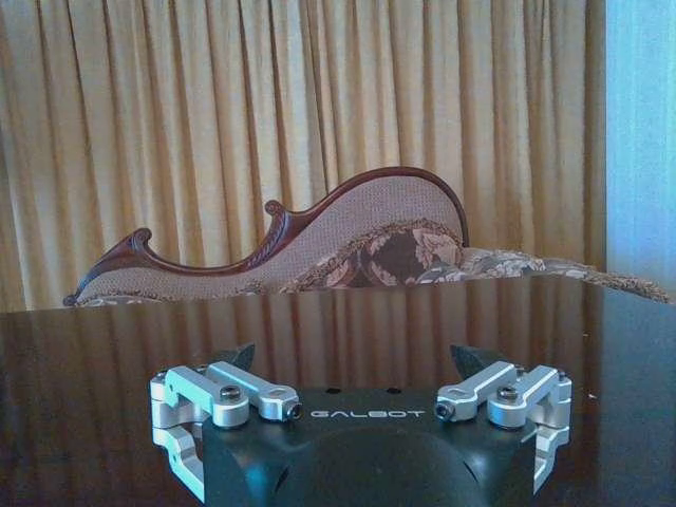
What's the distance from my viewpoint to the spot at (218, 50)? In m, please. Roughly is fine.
2.12 meters
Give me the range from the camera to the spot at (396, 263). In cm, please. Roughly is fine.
143 centimeters
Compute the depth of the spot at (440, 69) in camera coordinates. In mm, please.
2187 millimeters
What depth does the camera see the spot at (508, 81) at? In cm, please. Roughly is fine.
220 centimeters
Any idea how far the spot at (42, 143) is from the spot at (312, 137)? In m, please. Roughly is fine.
1.40 meters
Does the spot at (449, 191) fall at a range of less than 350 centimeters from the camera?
Yes
